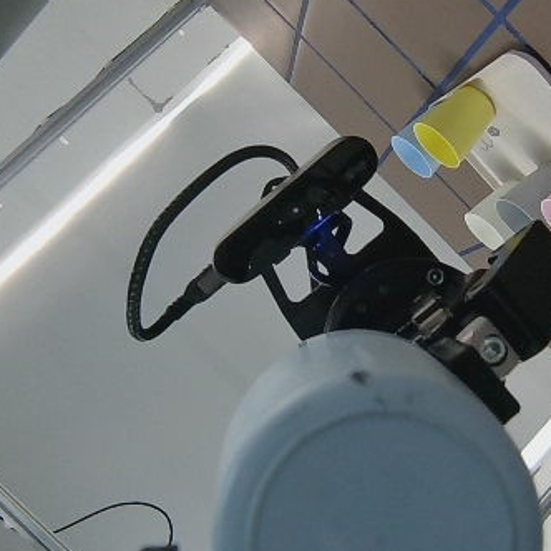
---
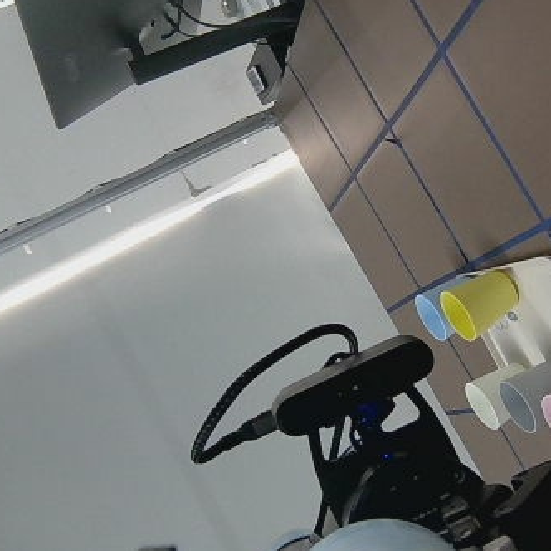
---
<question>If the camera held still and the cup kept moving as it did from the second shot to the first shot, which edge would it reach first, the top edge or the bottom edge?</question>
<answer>the top edge</answer>
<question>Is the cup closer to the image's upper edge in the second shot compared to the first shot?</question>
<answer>no</answer>
